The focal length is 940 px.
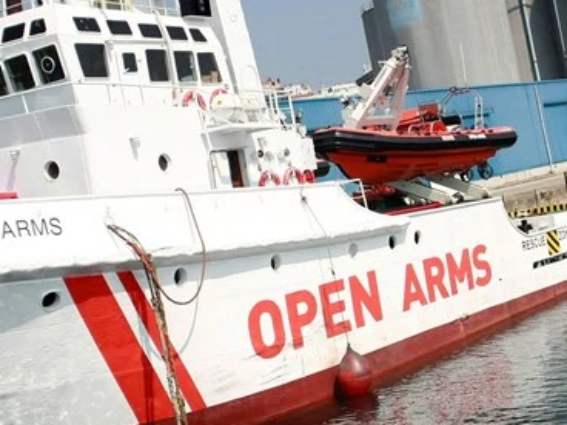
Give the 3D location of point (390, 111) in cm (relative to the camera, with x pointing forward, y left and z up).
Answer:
(2250, -258, 243)

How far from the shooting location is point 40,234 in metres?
9.96

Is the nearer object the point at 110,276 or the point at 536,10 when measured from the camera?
the point at 110,276

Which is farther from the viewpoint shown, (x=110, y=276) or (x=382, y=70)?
(x=382, y=70)

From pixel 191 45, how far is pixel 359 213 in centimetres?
347

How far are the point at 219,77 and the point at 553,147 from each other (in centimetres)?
2875

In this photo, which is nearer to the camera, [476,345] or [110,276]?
[110,276]

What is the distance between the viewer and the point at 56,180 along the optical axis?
1223 centimetres

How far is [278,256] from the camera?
12.4 m

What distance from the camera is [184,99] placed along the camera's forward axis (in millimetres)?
13343

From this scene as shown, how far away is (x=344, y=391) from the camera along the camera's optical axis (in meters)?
12.7

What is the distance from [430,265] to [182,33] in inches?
213

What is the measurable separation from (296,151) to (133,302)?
188 inches

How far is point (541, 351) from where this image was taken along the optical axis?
14.0 m

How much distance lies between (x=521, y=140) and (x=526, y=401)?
28491mm

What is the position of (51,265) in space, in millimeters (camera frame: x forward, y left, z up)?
(9832, 2372, -545)

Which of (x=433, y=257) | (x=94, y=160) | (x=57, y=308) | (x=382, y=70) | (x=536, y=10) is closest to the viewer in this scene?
(x=57, y=308)

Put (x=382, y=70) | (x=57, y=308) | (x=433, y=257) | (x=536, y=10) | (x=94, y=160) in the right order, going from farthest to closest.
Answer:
(x=536, y=10) > (x=382, y=70) > (x=433, y=257) > (x=94, y=160) > (x=57, y=308)

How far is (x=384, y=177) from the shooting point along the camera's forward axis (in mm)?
20793

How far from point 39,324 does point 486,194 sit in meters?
12.7

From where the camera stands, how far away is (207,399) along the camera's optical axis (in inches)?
442

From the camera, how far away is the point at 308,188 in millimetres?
13205

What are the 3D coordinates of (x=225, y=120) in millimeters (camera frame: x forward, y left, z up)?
(13599, 820, 1319)
